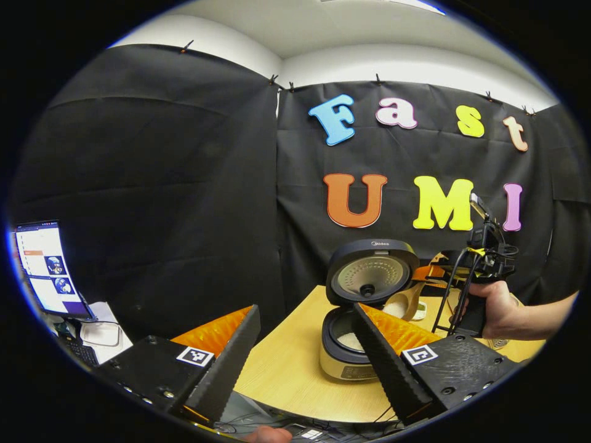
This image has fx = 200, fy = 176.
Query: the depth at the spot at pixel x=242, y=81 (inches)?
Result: 28.8 in.
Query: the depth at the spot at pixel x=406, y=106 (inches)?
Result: 29.9 in.
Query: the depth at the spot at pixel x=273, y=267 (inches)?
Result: 40.3 in.
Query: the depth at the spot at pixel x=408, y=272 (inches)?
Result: 15.7 in.
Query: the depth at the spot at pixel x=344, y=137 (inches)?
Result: 35.7 in.
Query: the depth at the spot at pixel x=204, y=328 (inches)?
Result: 3.8 in.
